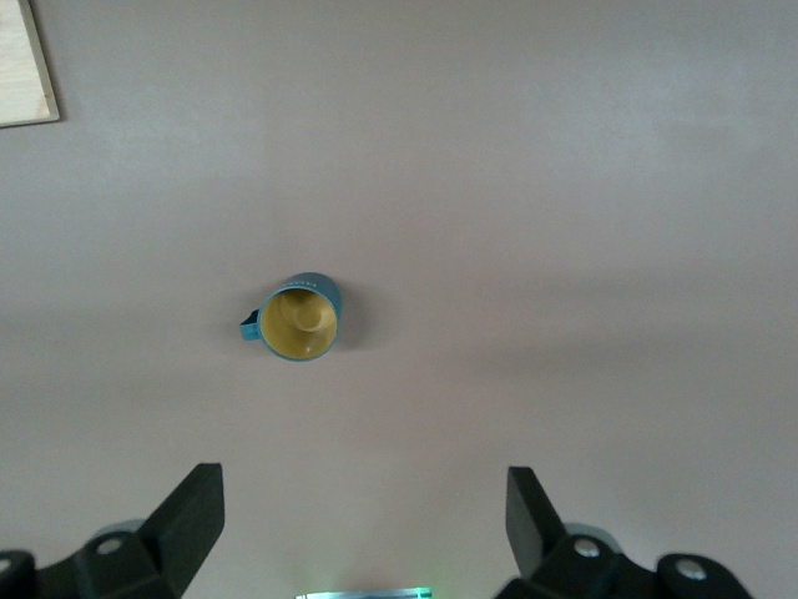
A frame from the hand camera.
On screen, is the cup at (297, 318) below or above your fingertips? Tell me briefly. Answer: The cup at (297, 318) appears above the fingertips in the picture.
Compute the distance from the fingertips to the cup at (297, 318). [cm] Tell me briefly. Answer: About 44.2 cm.
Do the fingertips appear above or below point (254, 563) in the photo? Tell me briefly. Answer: The fingertips appear above point (254, 563) in the photo.
